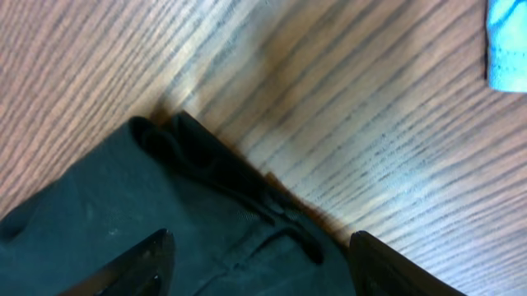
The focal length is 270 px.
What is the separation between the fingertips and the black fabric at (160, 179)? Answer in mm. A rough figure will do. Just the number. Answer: 75
